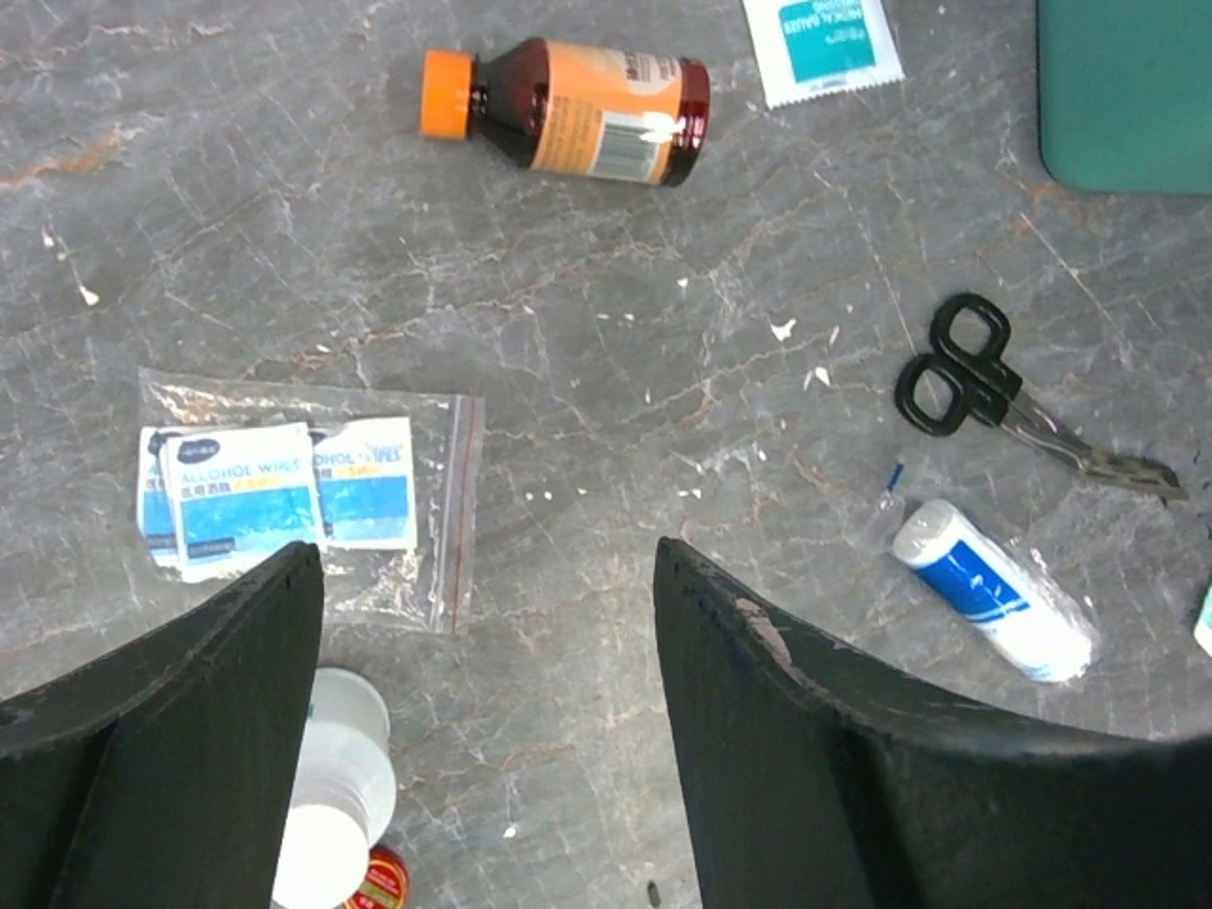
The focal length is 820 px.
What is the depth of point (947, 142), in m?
0.343
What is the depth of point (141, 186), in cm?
29.8
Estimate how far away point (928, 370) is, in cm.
34.2
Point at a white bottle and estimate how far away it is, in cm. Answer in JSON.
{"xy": [334, 775], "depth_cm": 23.1}
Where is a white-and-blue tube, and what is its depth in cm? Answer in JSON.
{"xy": [991, 589], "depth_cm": 31.4}
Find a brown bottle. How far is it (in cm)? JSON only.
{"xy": [570, 110], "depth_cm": 27.7}
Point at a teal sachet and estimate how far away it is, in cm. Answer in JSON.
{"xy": [820, 40], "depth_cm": 33.2}
